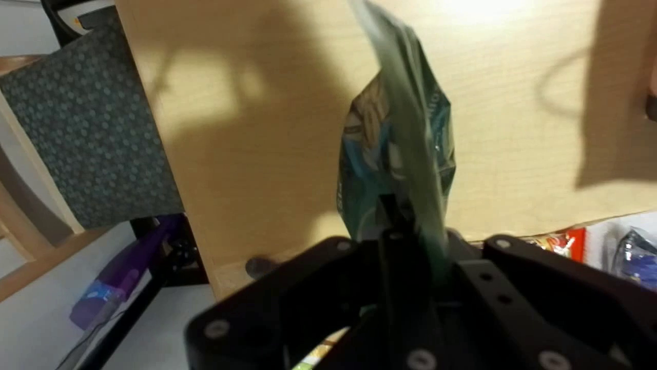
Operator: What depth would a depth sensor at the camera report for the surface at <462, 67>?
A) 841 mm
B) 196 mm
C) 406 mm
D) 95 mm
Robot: C) 406 mm
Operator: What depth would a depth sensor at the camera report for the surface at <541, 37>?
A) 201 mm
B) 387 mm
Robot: B) 387 mm
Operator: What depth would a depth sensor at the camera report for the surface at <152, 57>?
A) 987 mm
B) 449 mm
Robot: B) 449 mm
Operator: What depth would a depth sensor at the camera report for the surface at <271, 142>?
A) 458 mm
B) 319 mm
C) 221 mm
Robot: A) 458 mm
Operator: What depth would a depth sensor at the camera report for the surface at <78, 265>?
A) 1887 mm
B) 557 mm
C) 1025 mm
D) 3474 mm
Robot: C) 1025 mm
